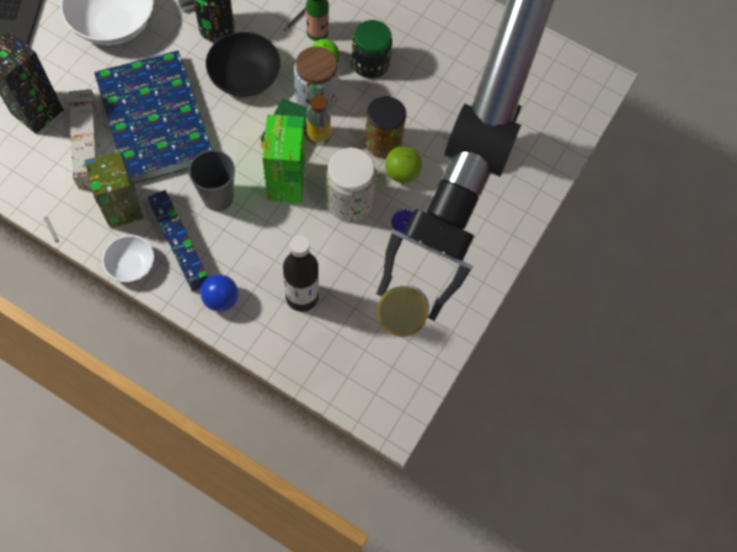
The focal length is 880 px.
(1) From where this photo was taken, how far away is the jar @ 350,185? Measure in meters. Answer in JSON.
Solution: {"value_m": 1.53}
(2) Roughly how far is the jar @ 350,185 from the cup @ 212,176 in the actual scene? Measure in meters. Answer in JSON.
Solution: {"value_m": 0.28}
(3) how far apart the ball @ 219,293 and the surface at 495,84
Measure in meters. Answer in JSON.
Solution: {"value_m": 0.63}
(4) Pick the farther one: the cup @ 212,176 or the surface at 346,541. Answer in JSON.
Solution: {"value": "cup @ 212,176"}
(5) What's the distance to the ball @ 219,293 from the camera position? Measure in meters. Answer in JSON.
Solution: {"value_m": 1.52}
